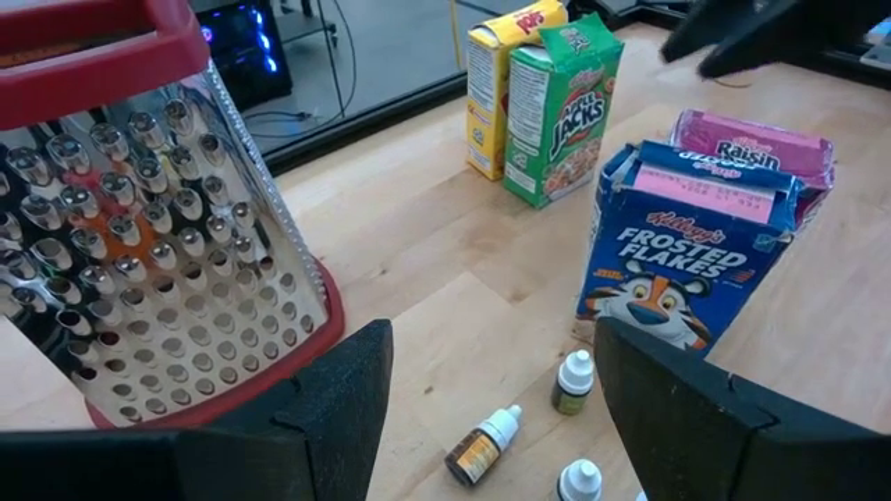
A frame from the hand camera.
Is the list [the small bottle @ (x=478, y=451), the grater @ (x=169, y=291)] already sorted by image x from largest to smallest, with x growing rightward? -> yes
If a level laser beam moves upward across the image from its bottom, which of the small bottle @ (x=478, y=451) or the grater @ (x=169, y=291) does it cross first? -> the small bottle
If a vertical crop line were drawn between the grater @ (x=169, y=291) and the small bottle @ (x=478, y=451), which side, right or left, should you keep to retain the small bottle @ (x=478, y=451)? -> right
